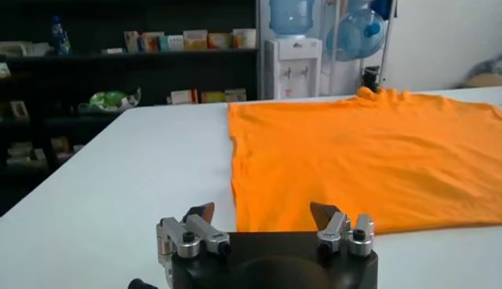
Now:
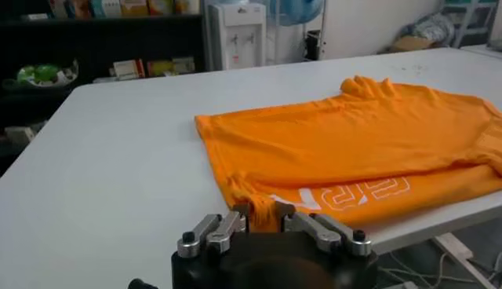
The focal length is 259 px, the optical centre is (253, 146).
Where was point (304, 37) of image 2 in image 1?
[361, 73]
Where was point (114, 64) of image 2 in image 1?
[172, 93]
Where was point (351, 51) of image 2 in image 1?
[414, 89]
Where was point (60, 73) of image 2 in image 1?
[124, 99]
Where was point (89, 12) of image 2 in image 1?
[156, 47]
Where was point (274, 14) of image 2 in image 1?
[331, 49]
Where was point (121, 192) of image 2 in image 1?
[140, 231]
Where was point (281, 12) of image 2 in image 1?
[338, 47]
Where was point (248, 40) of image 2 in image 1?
[301, 74]
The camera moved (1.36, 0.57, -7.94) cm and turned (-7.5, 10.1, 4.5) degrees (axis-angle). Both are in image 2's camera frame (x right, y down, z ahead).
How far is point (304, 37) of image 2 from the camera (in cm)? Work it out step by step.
Same point in image 1: (361, 73)
Lens distortion: small
With the camera's turn undone = (361, 73) rotated by (7.5, -10.1, -4.5) degrees = (307, 33)
Disparity in y = 33 − 37 = -4 px, too small to triangulate
Depth ≈ 203.8 cm
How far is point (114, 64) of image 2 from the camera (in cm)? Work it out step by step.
Same point in image 1: (172, 93)
Lens distortion: small
With the camera's turn undone = (172, 93) rotated by (7.5, -10.1, -4.5) degrees = (108, 60)
Disparity in x = 108 − 114 = -6 px, too small to triangulate
Depth ≈ 165.3 cm
